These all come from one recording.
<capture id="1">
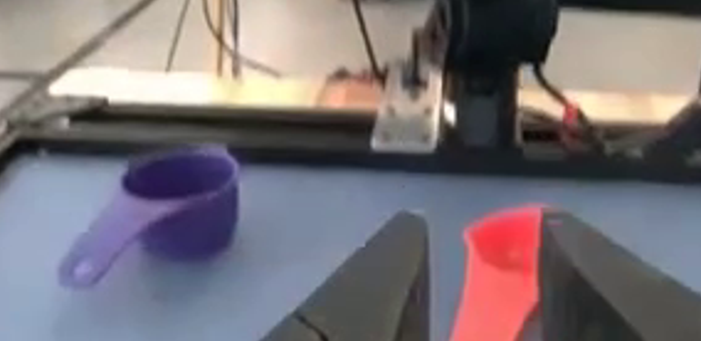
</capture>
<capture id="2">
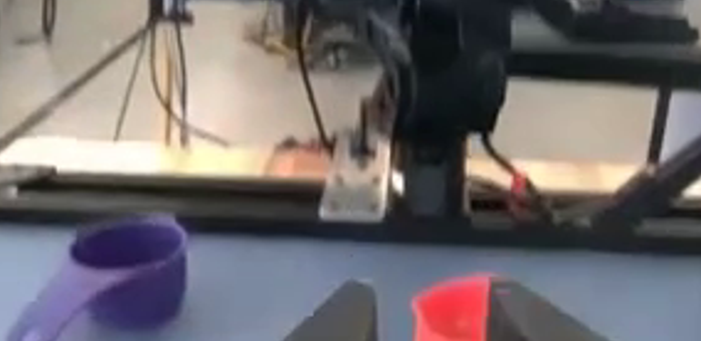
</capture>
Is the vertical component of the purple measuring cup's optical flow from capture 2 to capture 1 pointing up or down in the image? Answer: up
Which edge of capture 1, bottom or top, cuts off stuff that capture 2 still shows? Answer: top
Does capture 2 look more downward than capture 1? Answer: no
